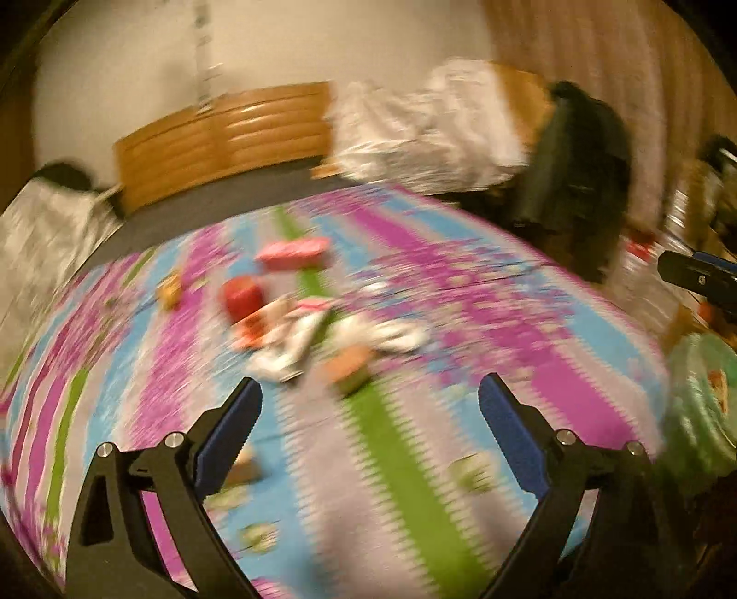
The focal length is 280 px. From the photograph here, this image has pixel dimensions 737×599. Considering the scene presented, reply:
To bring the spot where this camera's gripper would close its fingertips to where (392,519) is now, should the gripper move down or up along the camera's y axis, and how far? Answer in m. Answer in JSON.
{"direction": "down", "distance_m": 0.131}

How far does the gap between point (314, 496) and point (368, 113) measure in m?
1.567

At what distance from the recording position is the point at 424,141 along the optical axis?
1188 millimetres

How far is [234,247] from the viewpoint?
0.634 meters

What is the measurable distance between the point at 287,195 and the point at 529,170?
1.056m

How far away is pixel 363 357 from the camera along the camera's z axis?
0.281m

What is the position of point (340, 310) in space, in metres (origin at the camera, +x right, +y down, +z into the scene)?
(-0.043, 0.009, 0.396)

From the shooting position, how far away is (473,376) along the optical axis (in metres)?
0.283

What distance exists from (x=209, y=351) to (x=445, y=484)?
329mm

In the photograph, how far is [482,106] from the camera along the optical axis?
1.216 m

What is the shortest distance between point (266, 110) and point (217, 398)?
1792 mm

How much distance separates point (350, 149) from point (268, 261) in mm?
954

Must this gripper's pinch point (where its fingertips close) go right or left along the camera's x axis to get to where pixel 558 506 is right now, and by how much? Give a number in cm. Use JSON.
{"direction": "right", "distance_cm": 4.4}

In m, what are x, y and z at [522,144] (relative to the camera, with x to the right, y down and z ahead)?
(0.767, -0.807, 1.110)

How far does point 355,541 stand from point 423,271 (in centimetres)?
39.6

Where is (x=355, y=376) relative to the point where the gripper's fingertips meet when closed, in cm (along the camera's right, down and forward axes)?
(-1.6, 3.7, 14.6)

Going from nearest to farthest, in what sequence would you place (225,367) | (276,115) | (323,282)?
(225,367), (323,282), (276,115)

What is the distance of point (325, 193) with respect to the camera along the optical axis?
953mm

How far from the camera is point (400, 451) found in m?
0.223

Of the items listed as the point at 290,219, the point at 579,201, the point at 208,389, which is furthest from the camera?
the point at 579,201

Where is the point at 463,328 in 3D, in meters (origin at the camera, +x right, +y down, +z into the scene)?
(0.117, 0.030, 0.345)

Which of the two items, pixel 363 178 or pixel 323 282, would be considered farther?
pixel 363 178

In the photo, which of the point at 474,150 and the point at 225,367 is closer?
the point at 225,367

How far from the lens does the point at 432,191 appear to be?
48.38 inches

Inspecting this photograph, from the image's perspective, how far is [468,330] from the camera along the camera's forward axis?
0.341 m

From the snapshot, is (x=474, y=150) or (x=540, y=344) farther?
(x=474, y=150)

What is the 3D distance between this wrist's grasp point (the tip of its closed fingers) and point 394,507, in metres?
0.135
